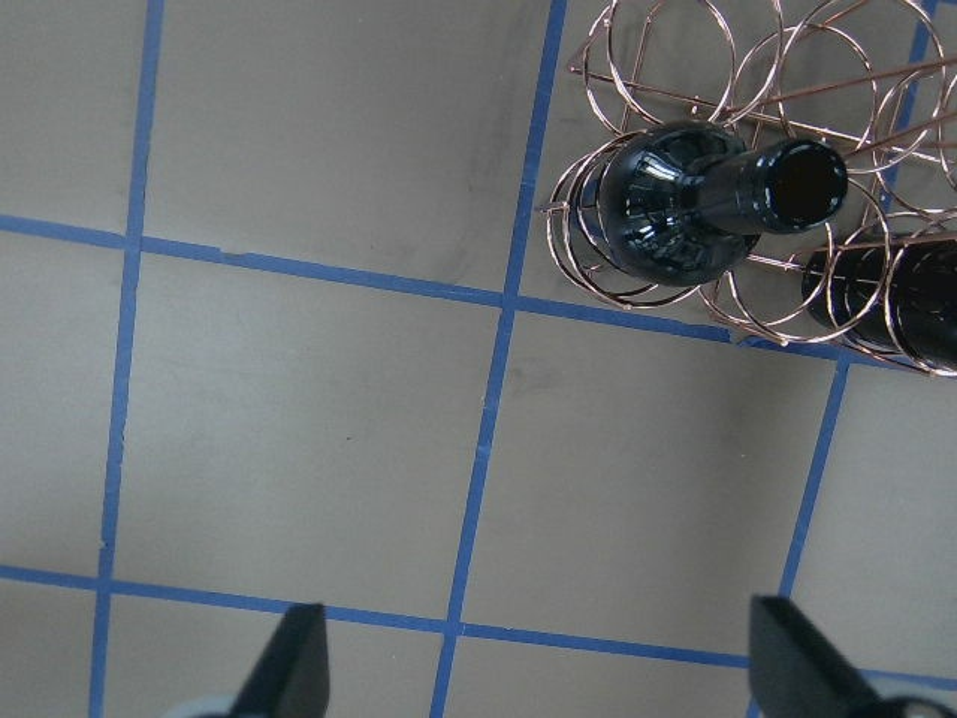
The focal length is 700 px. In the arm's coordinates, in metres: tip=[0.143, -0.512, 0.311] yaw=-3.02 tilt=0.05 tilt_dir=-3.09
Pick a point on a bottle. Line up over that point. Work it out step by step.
Bottle: pixel (682, 201)
Spot straight below the gripper: (476, 392)
Gap right in the image ≈ 0.077 m
Gap up in the image ≈ 0.104 m
Image right, in the arm's axes = (cos(yaw), sin(yaw)) = (cos(-3.02), sin(-3.02)) = (-0.993, -0.121)
Image up, in the arm's axes = (-sin(yaw), cos(yaw)) = (0.121, -0.993)
Move = gap right · image right + gap up · image up = 0.077 · (-0.993, -0.121) + 0.104 · (0.121, -0.993) = (-0.064, -0.113) m
Goal = tip + move = (0.143, -0.512) + (-0.064, -0.113) = (0.079, -0.625) m
Distance to move = √((-0.064)² + (-0.113)²) = 0.130 m
Already lined up (within 0.02 m)? 0.130 ≥ 0.02, so no
